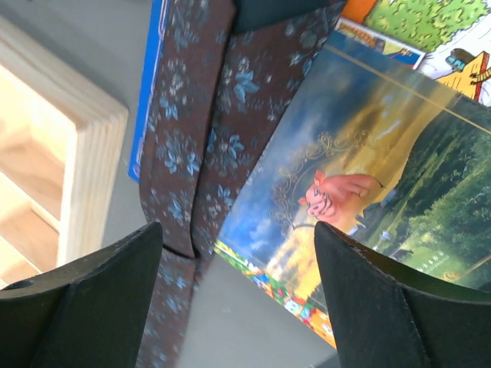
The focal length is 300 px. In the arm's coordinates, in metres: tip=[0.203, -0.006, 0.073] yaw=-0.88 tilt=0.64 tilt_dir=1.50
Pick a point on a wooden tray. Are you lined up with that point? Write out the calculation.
Wooden tray: at (62, 126)
Where the gripper would land, going straight down: (264, 200)
Gap right in the image ≈ -0.148 m
Gap up in the image ≈ 0.029 m
Image right, in the arm's axes = (cos(yaw), sin(yaw)) = (cos(-0.88), sin(-0.88)) = (0.637, -0.771)
Image up, in the arm's axes = (-sin(yaw), cos(yaw)) = (0.771, 0.637)
Move = gap right * image right + gap up * image up = -0.148 * (0.637, -0.771) + 0.029 * (0.771, 0.637) = (-0.072, 0.133) m
New position = tip + move = (0.203, -0.006) + (-0.072, 0.133) = (0.131, 0.127) m
Distance to move = sqrt((-0.072)^2 + 0.133^2) = 0.151 m
Lined up (within 0.02 m)? 0.151 >= 0.02, so no
